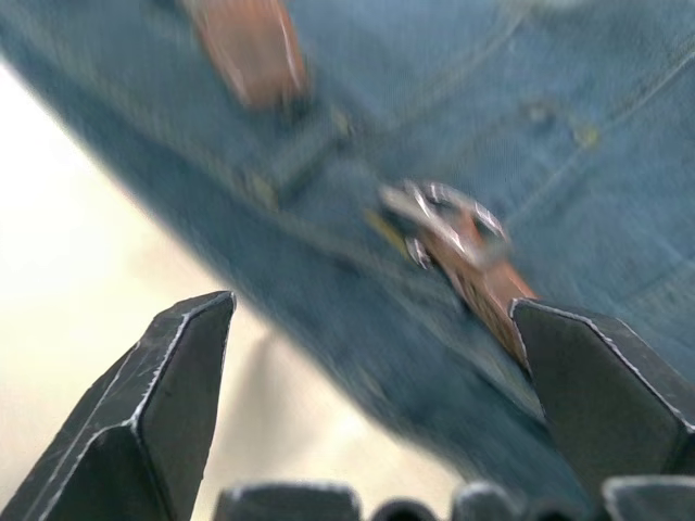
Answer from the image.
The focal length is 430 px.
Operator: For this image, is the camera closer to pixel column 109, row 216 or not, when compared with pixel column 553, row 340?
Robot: no
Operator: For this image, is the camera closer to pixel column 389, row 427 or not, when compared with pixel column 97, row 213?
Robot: yes
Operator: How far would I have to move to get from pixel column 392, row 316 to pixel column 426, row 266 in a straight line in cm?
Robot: Roughly 1.8 centimeters in a straight line.
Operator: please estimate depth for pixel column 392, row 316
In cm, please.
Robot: 12.7 centimeters or so.
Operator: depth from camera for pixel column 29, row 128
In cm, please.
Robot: Around 14.2 centimeters.
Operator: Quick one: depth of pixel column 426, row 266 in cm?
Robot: Roughly 13.0 centimeters from the viewpoint.
